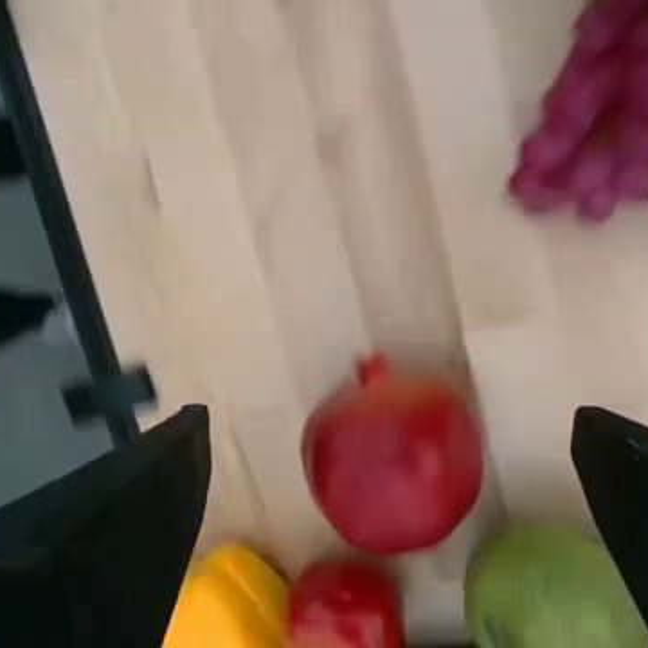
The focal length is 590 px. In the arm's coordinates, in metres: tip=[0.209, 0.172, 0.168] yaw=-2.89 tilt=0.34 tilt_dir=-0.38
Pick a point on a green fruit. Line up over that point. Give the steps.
Green fruit: at (551, 589)
Where the gripper would land: (474, 308)
Error right in the image ≈ 0.039 m
Error up in the image ≈ -0.108 m
Image right, in the arm's axes = (cos(yaw), sin(yaw)) = (cos(-2.89), sin(-2.89)) = (-0.969, -0.249)
Image up, in the arm's axes = (-sin(yaw), cos(yaw)) = (0.249, -0.969)
Move = error right × image right + error up × image up = 0.039 × (-0.969, -0.249) + (-0.108) × (0.249, -0.969) = (-0.065, 0.095) m
Goal = tip + move = (0.209, 0.172) + (-0.065, 0.095) = (0.144, 0.267) m
Length of the move = √((-0.065)² + 0.095²) = 0.115 m
Lined up to begin with (within 0.02 m)? 0.115 ≥ 0.02, so no
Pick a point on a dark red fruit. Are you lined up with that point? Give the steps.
Dark red fruit: at (393, 458)
Where the gripper would land: (474, 308)
Error right in the image ≈ -0.023 m
Error up in the image ≈ -0.051 m
Image right, in the arm's axes = (cos(yaw), sin(yaw)) = (cos(-2.89), sin(-2.89)) = (-0.969, -0.249)
Image up, in the arm's axes = (-sin(yaw), cos(yaw)) = (0.249, -0.969)
Move = error right × image right + error up × image up = -0.023 × (-0.969, -0.249) + (-0.051) × (0.249, -0.969) = (0.010, 0.055) m
Goal = tip + move = (0.209, 0.172) + (0.010, 0.055) = (0.219, 0.227) m
Length of the move = √(0.010² + 0.055²) = 0.056 m
Lined up (within 0.02 m)? 0.056 ≥ 0.02, so no
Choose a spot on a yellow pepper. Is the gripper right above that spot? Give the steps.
Yellow pepper: at (233, 600)
Where the gripper would land: (474, 308)
Error right in the image ≈ -0.116 m
Error up in the image ≈ -0.154 m
Image right, in the arm's axes = (cos(yaw), sin(yaw)) = (cos(-2.89), sin(-2.89)) = (-0.969, -0.249)
Image up, in the arm's axes = (-sin(yaw), cos(yaw)) = (0.249, -0.969)
Move = error right × image right + error up × image up = -0.116 × (-0.969, -0.249) + (-0.154) × (0.249, -0.969) = (0.074, 0.178) m
Goal = tip + move = (0.209, 0.172) + (0.074, 0.178) = (0.283, 0.350) m
Length of the move = √(0.074² + 0.178²) = 0.193 m
Lined up (within 0.02 m)? 0.193 ≥ 0.02, so no
